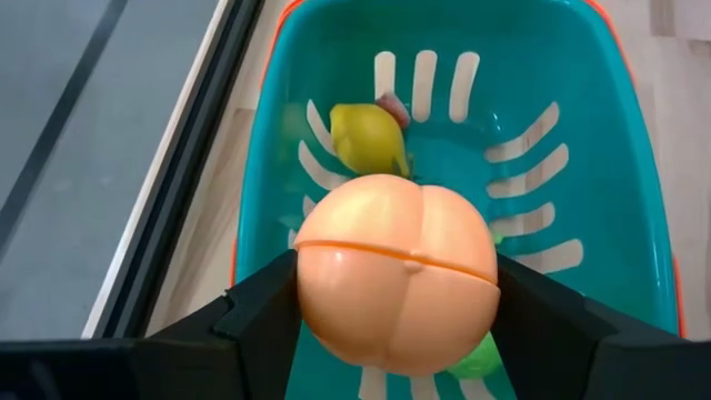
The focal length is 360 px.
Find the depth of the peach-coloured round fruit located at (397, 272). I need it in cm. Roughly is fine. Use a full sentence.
The estimated depth of the peach-coloured round fruit located at (397, 272) from the camera is 8 centimeters.

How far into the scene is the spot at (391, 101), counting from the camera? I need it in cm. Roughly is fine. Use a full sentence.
From the viewpoint of this photo, the spot at (391, 101) is 24 centimeters away.

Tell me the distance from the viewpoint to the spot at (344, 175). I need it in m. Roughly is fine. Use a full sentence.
In camera coordinates, the spot at (344, 175) has a depth of 0.25 meters.

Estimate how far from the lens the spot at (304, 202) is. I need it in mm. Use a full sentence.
The range from the camera to the spot at (304, 202) is 203 millimeters.

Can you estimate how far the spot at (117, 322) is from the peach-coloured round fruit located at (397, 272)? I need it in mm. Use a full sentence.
Measured in 3D, the distance from the peach-coloured round fruit located at (397, 272) to the spot at (117, 322) is 220 millimeters.

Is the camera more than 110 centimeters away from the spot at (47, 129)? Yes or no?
yes

